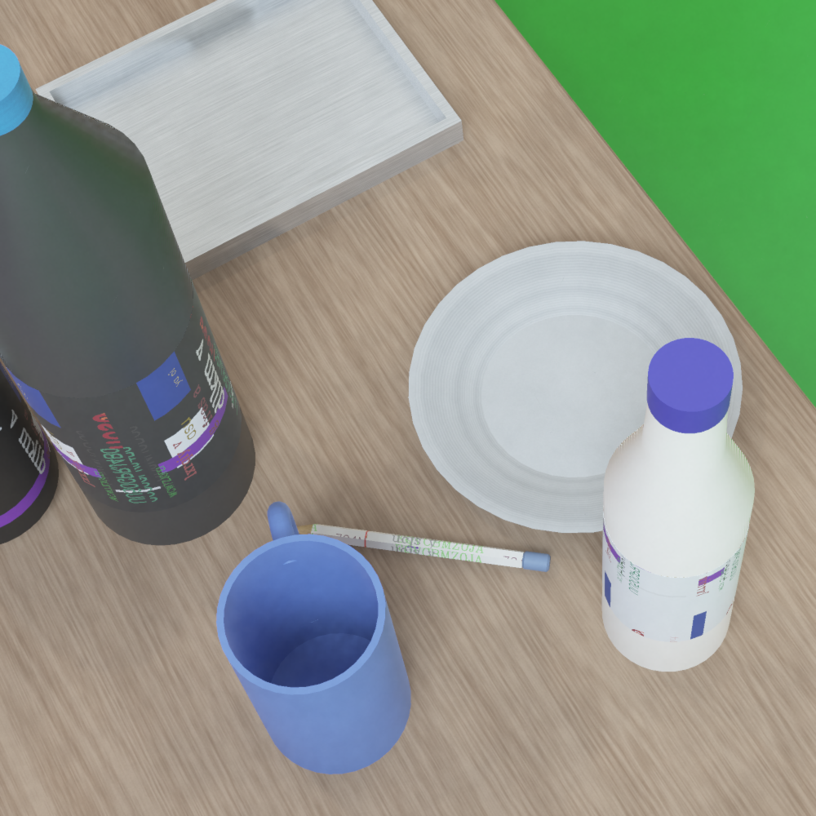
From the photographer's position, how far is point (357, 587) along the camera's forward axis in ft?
2.47

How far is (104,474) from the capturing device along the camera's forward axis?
0.78 m

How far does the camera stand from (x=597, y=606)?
2.679 ft

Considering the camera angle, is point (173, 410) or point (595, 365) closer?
point (173, 410)

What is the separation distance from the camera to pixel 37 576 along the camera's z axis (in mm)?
851

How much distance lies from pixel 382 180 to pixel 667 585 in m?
0.33

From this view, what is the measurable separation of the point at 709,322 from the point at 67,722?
370mm

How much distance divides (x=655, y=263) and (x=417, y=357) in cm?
13.2

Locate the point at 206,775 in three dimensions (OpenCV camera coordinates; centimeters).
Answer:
(-9.3, 17.0, 79.6)

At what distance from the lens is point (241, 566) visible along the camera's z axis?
28.29 inches

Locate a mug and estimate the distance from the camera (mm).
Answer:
(312, 639), 818 mm

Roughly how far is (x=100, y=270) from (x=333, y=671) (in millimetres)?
251

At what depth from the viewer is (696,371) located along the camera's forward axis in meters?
0.61

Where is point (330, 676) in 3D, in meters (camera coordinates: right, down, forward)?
(-0.036, 0.126, 0.809)

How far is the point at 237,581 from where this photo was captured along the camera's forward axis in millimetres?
718

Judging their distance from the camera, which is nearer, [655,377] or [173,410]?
[655,377]

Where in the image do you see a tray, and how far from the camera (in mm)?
(264, 115), 969 mm

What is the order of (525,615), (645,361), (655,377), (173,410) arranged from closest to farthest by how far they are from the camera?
1. (655,377)
2. (173,410)
3. (525,615)
4. (645,361)

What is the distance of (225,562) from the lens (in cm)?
84.5
